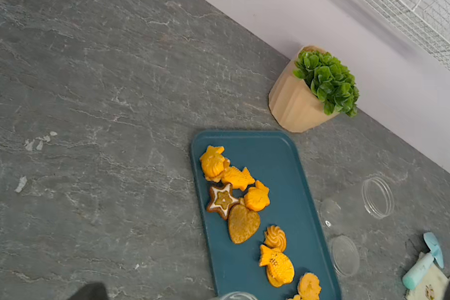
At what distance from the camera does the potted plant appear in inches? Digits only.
22.0
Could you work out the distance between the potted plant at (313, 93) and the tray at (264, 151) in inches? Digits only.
5.3
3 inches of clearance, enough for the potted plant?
Nope.
